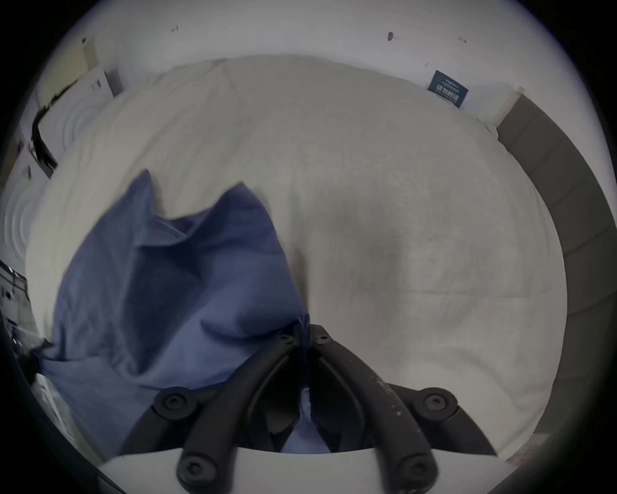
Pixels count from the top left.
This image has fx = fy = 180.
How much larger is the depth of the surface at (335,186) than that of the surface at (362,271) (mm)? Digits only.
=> 27
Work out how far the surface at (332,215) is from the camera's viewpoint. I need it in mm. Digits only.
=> 152
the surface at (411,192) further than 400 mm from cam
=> no
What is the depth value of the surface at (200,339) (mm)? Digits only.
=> 106
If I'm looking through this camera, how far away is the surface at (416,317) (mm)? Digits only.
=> 125
